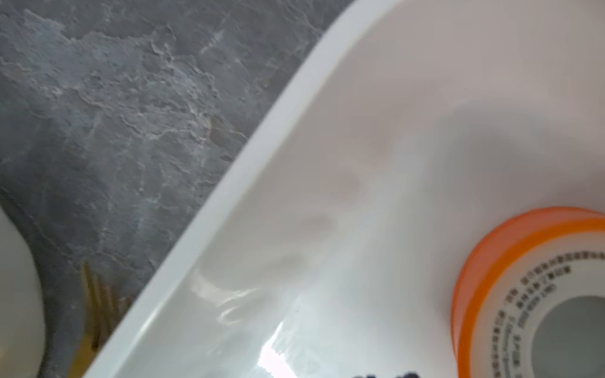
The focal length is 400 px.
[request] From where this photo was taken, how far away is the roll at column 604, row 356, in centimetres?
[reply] 10.4 centimetres.
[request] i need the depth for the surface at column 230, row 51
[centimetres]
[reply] 15.7 centimetres.
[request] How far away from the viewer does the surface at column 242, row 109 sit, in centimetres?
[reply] 15.5 centimetres.
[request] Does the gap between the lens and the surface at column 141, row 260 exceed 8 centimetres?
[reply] Yep.
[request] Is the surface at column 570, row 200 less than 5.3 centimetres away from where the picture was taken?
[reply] Nope.
